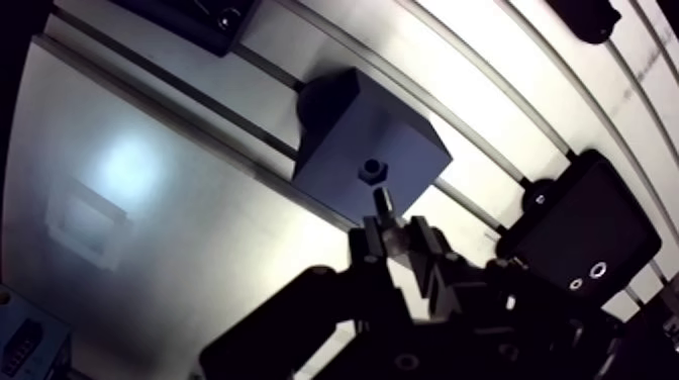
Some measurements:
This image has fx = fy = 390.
Not the pixel distance, the real one: how far is the bolt near (382, 205) from the blue block near (369, 152)? Answer in cm. 5.3 centimetres.
which is deeper the point at (63, 321) or the bolt near (382, 205) The point at (63, 321).
Give the depth of the blue block near (369, 152) relative to the camera. Answer in cm. 23.4 centimetres.
Does the point at (431, 291) sit beyond the 30 centimetres mark from the camera? True or false? False.
